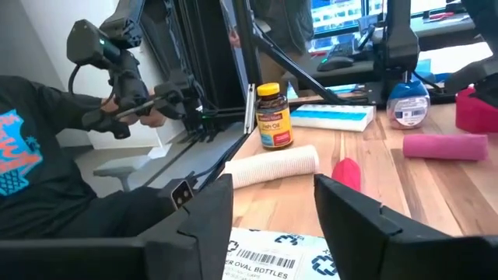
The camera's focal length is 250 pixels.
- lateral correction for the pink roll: right by 12.1in
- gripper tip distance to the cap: 16.8in
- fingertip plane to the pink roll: 10.0in
